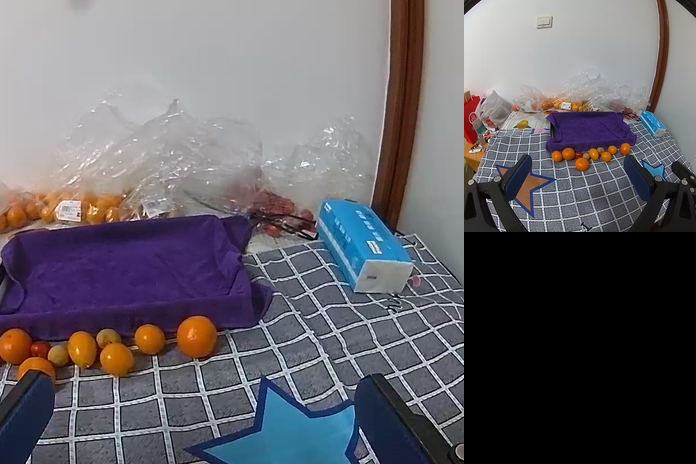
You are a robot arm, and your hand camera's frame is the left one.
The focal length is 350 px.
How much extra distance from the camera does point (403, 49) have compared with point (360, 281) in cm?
Along the optical axis, point (403, 49) is offset behind point (360, 281) by 15 cm.
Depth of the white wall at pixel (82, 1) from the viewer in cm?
The white wall at pixel (82, 1) sits 51 cm from the camera.
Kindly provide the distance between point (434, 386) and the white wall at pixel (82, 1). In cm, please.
The straight-line distance between point (434, 386) and the white wall at pixel (82, 1) is 79 cm.
